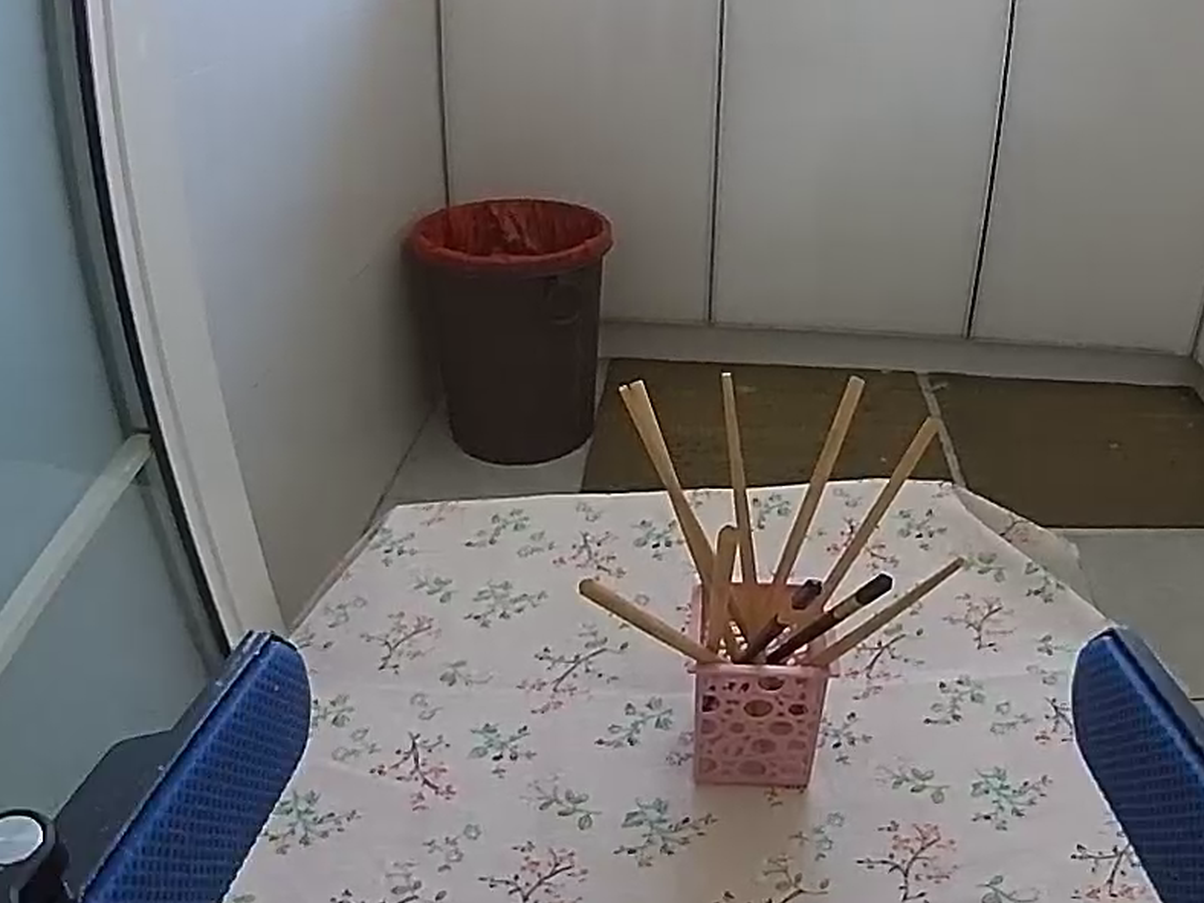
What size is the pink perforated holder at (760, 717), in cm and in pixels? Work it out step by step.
Real size ~ 6.7 cm
Edge pixels: (695, 722), (819, 727)
Size in pixels = sqrt((819 - 695)**2 + (727 - 722)**2) = 124 px
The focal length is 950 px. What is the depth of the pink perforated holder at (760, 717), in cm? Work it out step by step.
Depth = focal length * real size / size in pixels = 950 * 6.7 / 124 = 51.3 cm
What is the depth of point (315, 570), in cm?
96.5
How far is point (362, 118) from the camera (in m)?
1.02
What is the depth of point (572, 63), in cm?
125.6
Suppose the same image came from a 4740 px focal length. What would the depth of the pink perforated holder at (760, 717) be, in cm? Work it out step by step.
Depth = focal length * real size / size in pixels = 4740 * 6.7 / 124 = 256.1 cm
